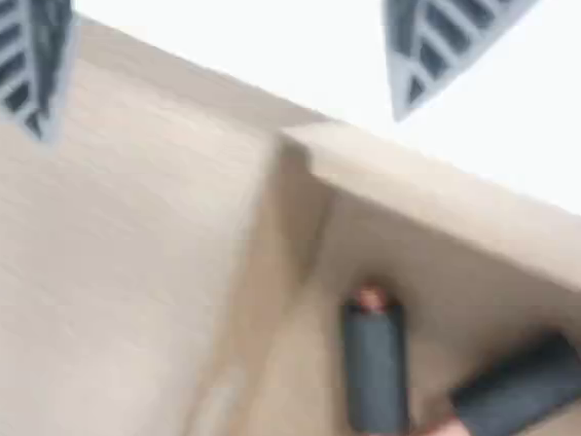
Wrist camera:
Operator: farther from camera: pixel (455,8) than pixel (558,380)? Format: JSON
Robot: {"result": false}
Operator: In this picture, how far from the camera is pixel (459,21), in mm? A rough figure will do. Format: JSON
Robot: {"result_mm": 88}
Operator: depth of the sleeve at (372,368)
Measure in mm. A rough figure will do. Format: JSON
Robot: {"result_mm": 208}
